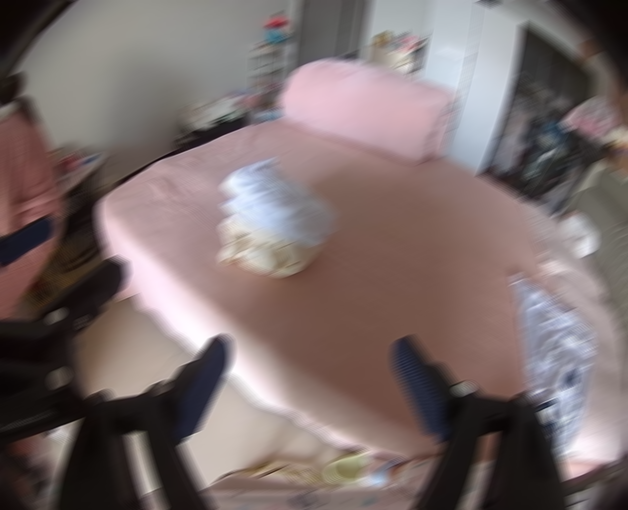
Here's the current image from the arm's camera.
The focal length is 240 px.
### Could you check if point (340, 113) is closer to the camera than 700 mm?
no

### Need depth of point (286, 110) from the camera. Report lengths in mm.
about 995 mm

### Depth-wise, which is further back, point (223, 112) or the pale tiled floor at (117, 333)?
point (223, 112)

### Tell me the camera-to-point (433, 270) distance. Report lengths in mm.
about 456 mm

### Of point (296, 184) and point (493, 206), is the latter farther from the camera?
yes

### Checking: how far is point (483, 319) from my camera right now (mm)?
about 379 mm

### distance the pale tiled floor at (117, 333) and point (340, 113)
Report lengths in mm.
about 1373 mm

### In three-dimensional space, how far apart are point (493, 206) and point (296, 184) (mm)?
about 833 mm

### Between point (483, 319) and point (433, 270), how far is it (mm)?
about 149 mm

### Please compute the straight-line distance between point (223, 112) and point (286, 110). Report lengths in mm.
about 1068 mm

